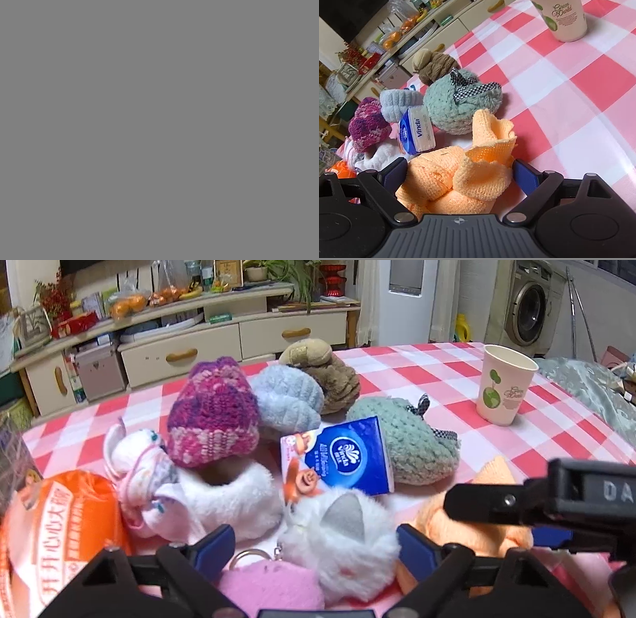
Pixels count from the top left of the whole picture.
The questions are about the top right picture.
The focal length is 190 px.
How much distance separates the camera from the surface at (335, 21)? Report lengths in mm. Roughly 1096 mm from the viewpoint.
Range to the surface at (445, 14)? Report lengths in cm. It's 113.9 cm away.
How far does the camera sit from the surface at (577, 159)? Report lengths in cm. It's about 14.2 cm away.
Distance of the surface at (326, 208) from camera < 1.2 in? no
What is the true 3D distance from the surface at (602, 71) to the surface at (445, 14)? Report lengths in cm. Looks like 125.7 cm.
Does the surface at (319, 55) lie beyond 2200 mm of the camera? no
